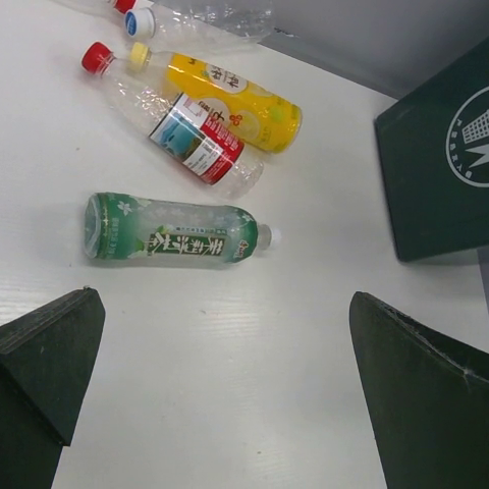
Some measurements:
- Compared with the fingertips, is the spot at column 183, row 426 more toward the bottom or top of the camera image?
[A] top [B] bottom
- B
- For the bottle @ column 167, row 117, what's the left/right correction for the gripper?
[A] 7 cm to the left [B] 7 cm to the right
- A
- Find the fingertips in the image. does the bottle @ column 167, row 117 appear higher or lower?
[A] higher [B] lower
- A
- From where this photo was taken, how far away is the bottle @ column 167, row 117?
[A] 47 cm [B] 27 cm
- A
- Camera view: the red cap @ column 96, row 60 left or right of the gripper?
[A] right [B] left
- B
